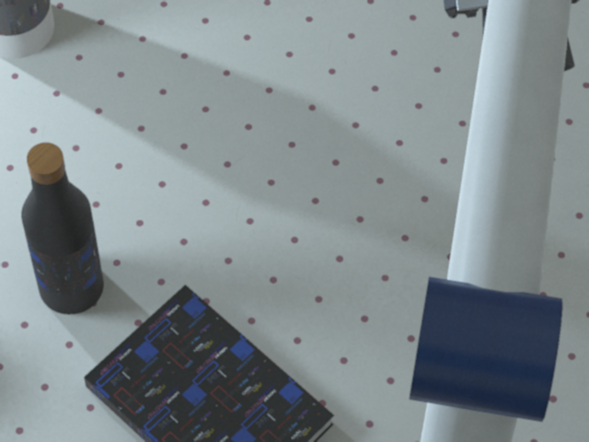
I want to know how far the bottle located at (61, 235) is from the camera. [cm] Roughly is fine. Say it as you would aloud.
One hundred sixty-two centimetres

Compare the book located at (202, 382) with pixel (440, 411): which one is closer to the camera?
Pixel (440, 411)

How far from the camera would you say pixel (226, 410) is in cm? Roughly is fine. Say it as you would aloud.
One hundred sixty-eight centimetres

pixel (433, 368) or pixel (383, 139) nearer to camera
Pixel (433, 368)

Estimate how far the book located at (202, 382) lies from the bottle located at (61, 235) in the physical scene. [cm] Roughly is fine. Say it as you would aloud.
Nineteen centimetres

